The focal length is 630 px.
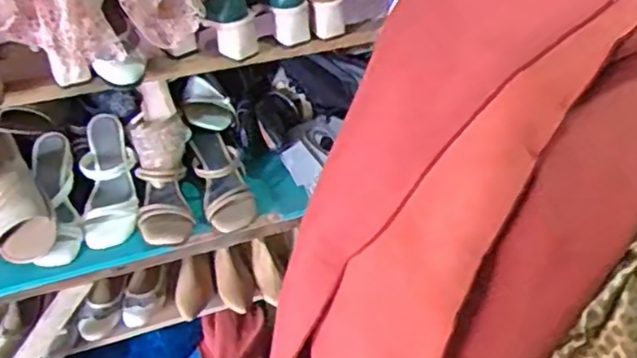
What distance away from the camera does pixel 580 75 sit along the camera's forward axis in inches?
26.73

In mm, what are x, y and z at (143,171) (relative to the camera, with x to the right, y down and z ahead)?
(-282, -12, 1018)

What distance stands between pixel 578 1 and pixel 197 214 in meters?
0.663

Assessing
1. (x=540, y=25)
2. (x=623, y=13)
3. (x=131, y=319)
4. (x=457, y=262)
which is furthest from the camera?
(x=131, y=319)

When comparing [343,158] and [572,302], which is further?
[343,158]

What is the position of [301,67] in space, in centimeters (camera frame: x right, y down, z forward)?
(-3.0, -19.9, 112.5)

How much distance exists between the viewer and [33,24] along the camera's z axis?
79.4cm

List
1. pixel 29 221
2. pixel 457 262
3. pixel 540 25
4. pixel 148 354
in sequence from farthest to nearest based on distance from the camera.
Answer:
pixel 148 354, pixel 29 221, pixel 457 262, pixel 540 25

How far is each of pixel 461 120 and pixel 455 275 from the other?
20.5 cm

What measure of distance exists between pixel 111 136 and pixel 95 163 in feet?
0.206

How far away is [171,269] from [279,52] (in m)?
0.558

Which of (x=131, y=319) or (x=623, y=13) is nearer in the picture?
(x=623, y=13)

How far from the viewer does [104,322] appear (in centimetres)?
126.6

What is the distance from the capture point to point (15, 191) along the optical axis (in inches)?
38.44

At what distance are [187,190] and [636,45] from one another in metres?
0.709

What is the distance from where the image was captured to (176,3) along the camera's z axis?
0.836m

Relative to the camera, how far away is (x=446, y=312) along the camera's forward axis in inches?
34.05

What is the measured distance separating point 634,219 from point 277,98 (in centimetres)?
62.2

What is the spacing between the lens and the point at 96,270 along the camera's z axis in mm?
978

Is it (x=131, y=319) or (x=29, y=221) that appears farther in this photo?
(x=131, y=319)

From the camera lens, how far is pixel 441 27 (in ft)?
2.618

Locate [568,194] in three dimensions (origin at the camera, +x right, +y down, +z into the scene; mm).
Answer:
(305, 18, 772)

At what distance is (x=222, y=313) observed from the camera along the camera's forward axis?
4.766 feet
